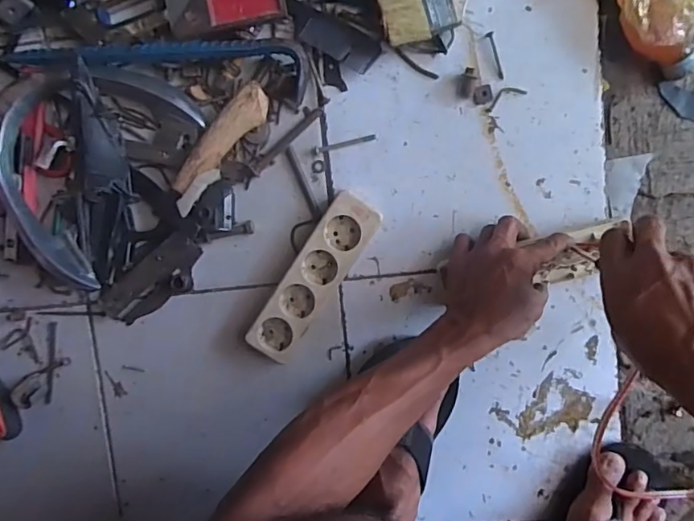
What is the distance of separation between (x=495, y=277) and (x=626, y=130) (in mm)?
234

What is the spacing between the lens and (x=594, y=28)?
536 millimetres

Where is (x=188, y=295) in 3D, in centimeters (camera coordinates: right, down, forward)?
(-18.2, 4.0, 60.1)

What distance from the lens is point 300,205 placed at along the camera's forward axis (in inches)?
22.81

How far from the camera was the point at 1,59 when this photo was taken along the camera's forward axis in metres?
0.583

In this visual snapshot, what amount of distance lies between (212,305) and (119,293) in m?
0.105

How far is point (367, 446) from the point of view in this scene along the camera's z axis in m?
0.418

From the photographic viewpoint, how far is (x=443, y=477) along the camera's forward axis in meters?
0.587

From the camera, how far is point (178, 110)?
0.561 metres

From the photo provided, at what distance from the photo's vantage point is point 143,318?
607mm

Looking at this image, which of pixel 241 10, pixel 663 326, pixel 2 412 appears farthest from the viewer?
pixel 2 412

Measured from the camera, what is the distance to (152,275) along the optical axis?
1.932ft

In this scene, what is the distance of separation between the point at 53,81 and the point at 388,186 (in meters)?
0.383

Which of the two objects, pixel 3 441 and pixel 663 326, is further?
pixel 3 441

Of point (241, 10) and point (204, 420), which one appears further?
point (204, 420)

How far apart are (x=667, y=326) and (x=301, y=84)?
39.7 cm

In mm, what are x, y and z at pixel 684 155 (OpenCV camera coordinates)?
(356, -110, 549)

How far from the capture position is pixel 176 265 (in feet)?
1.935

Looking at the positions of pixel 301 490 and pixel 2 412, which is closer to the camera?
pixel 301 490

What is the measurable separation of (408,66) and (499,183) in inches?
6.17

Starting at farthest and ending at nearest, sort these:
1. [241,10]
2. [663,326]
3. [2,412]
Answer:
[2,412]
[241,10]
[663,326]

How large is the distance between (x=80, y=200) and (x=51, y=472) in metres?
0.335

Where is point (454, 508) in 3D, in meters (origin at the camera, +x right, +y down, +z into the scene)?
(0.123, 0.283, 0.592)
